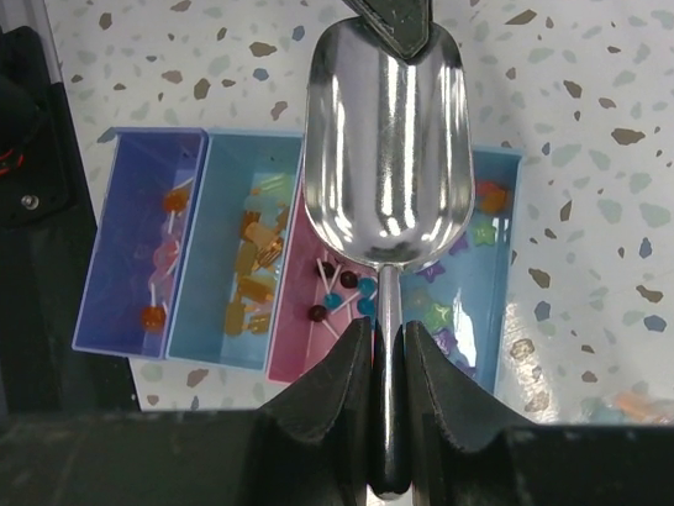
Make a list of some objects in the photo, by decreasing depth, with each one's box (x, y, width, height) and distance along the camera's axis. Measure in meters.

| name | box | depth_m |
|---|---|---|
| lollipop | [163, 178, 31, 55] | 0.411 |
| orange gummy candy | [141, 306, 26, 27] | 0.397 |
| orange gummy candy | [237, 275, 38, 29] | 0.392 |
| purple plastic bin | [73, 128, 134, 230] | 0.386 |
| light blue plastic bin | [168, 132, 133, 238] | 0.383 |
| green star candy | [472, 222, 24, 24] | 0.380 |
| purple star candy | [417, 262, 29, 22] | 0.378 |
| lollipop | [339, 270, 19, 19] | 0.377 |
| lollipop | [323, 292, 20, 19] | 0.377 |
| lollipop | [307, 305, 32, 34] | 0.377 |

